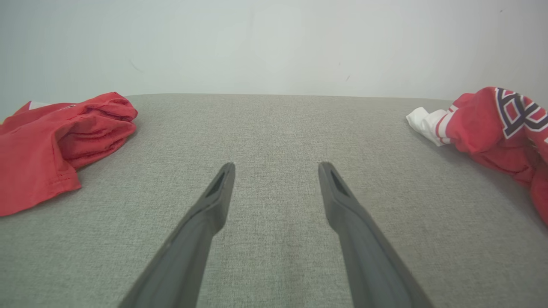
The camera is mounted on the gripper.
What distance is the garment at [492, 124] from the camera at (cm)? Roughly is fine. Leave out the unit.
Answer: 21
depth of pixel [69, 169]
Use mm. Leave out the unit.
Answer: 202
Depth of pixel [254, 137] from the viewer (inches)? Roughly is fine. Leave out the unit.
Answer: 11
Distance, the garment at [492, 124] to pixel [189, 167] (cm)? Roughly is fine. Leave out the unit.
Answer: 33
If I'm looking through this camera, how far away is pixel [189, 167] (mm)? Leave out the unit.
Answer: 233
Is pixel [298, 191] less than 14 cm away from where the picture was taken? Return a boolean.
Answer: false
